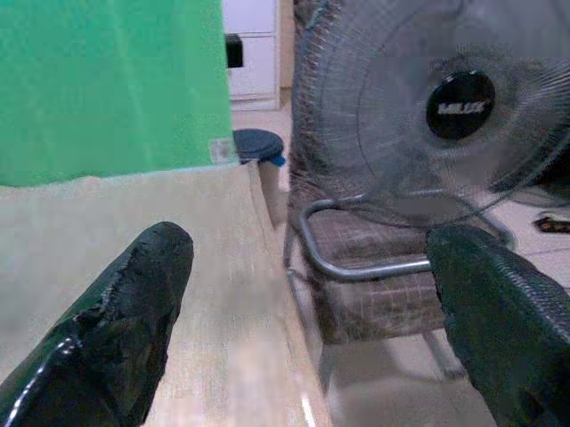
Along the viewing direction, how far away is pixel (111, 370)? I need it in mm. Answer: 62 mm
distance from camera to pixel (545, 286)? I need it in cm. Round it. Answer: 6 cm
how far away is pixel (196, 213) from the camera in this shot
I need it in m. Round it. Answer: 0.32 m
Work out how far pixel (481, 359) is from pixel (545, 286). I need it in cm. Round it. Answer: 2 cm
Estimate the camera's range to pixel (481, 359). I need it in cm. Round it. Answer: 8 cm
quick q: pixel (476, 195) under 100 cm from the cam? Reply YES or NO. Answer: YES
